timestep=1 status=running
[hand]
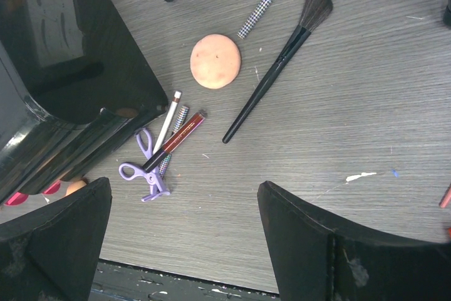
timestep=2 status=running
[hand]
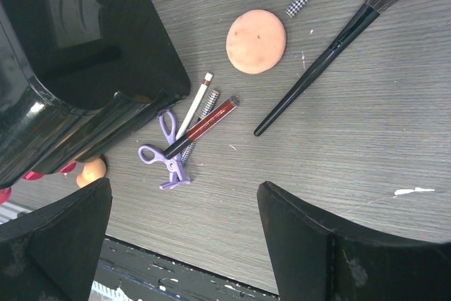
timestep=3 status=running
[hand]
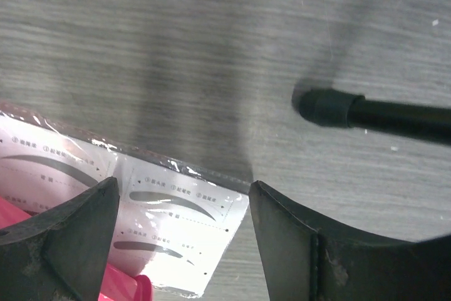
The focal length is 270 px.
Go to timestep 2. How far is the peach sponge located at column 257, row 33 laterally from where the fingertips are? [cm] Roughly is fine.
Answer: right by 7 cm
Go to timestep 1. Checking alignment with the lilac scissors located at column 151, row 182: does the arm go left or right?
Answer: left
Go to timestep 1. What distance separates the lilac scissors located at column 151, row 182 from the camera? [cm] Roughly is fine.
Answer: approx. 36 cm
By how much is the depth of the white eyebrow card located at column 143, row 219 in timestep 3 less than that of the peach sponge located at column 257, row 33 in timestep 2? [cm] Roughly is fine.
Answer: 10 cm
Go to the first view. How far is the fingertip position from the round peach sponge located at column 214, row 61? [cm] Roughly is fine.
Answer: approx. 20 cm
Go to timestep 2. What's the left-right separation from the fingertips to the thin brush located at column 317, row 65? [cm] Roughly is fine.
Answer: right by 12 cm
